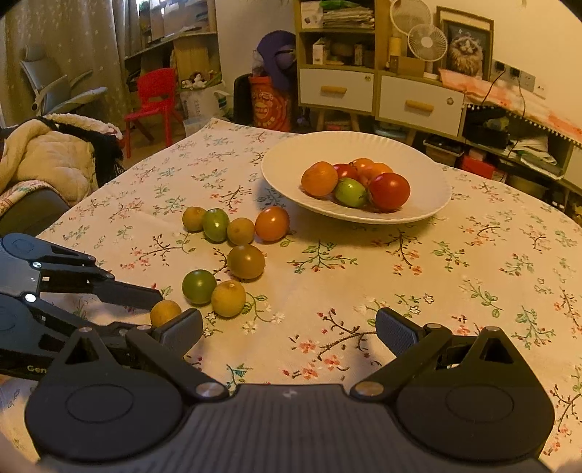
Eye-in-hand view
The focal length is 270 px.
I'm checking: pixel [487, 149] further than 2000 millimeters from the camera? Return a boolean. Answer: false
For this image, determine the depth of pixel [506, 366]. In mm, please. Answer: 51 millimeters
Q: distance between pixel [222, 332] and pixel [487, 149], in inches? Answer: 46.3 inches
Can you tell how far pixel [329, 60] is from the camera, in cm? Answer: 102.9 centimeters
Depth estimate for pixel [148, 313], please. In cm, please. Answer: 19.6 centimeters
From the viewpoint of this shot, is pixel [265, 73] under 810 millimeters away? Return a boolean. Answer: false
